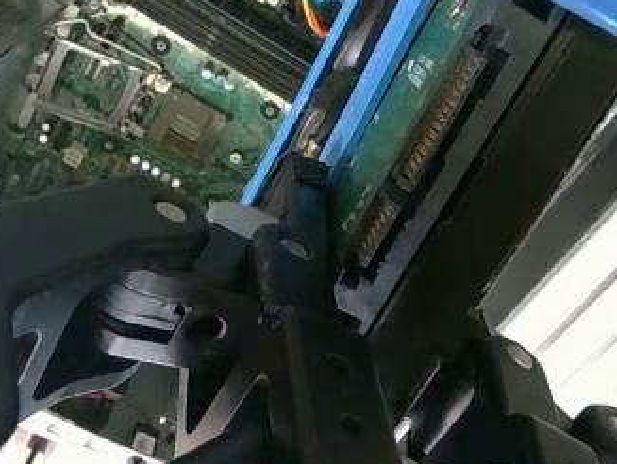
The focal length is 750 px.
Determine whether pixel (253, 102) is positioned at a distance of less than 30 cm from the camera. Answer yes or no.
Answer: no
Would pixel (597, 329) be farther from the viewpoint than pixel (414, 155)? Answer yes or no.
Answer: yes
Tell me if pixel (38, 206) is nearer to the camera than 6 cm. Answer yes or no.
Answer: no
